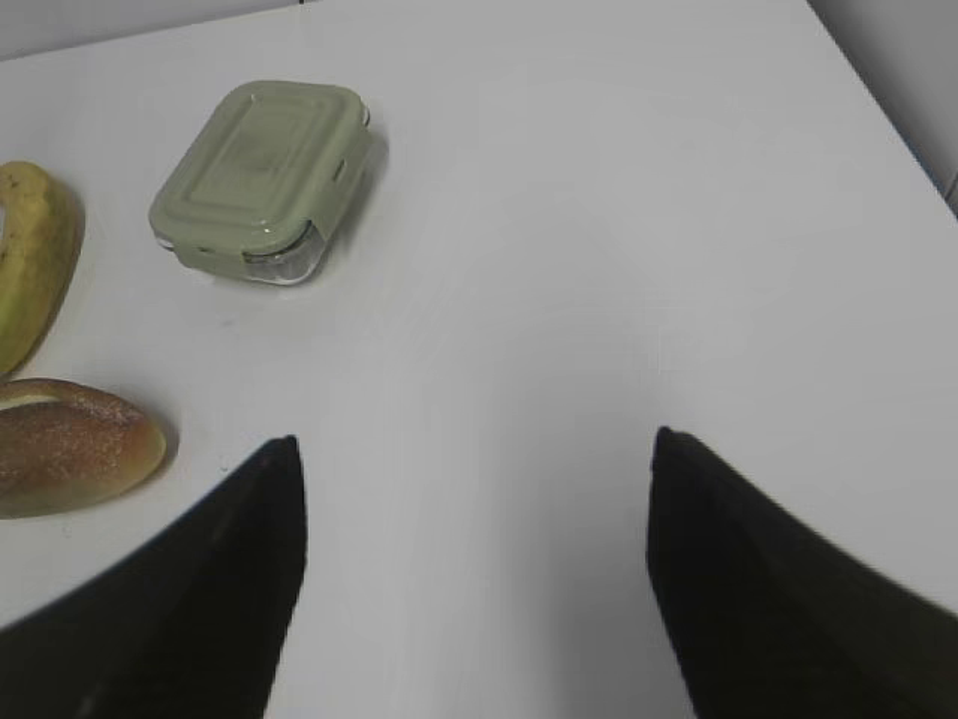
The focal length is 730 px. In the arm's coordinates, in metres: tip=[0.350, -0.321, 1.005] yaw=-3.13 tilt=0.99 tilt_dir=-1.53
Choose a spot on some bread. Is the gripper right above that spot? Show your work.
Bread: pixel (78, 445)
Spot straight below the gripper: (489, 682)
Error right in the image ≈ -0.192 m
Error up in the image ≈ 0.102 m
Image right, in the arm's axes = (cos(yaw), sin(yaw)) = (cos(-3.13), sin(-3.13)) = (-1.000, -0.012)
Image up, in the arm's axes = (-sin(yaw), cos(yaw)) = (0.012, -1.000)
Move = error right * image right + error up * image up = -0.192 * (-1.000, -0.012) + 0.102 * (0.012, -1.000) = (0.193, -0.100) m
Goal = tip + move = (0.350, -0.321) + (0.193, -0.100) = (0.543, -0.421) m
Distance to move = sqrt(0.193^2 + (-0.100)^2) = 0.217 m
Lined up (within 0.02 m)? 0.217 >= 0.02, so no
